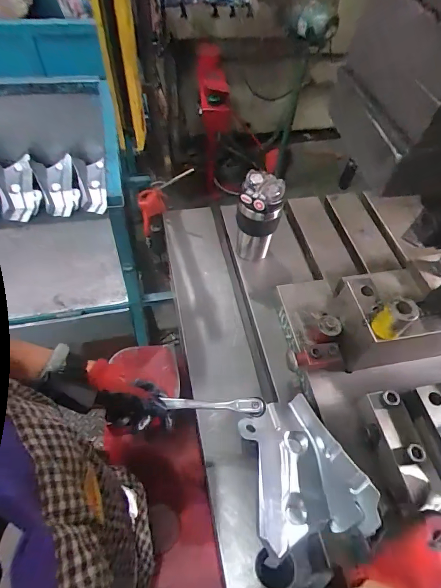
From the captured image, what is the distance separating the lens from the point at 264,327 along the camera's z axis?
26.13 inches

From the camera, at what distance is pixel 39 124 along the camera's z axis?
110.6 cm

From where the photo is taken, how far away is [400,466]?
467mm

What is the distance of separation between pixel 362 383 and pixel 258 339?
0.186 m

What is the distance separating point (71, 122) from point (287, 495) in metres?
1.150

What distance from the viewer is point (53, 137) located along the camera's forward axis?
113.4cm

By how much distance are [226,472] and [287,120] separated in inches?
77.51

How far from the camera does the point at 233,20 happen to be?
140.8cm

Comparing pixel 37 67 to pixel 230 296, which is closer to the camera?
pixel 230 296

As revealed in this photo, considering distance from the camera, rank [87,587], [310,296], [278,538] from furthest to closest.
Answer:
1. [310,296]
2. [278,538]
3. [87,587]

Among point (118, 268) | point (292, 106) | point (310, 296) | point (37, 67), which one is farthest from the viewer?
point (292, 106)

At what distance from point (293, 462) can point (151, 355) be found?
0.880ft

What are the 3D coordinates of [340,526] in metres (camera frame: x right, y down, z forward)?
(0.159, 0.308, 0.467)

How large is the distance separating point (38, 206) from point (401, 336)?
3.755 ft

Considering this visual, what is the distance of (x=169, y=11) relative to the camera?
1.385 m

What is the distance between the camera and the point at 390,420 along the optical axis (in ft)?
1.626

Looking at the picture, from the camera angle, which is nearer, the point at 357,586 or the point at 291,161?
the point at 357,586

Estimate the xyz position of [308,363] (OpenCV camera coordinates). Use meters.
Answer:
(0.141, 0.112, 0.566)

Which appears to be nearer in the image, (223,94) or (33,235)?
(33,235)

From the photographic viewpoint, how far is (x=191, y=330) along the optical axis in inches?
26.04

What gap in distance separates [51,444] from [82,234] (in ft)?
3.268

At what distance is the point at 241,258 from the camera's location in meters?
0.743

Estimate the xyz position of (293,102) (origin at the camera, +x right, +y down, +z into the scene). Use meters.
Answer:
(0.373, -0.982, 1.811)
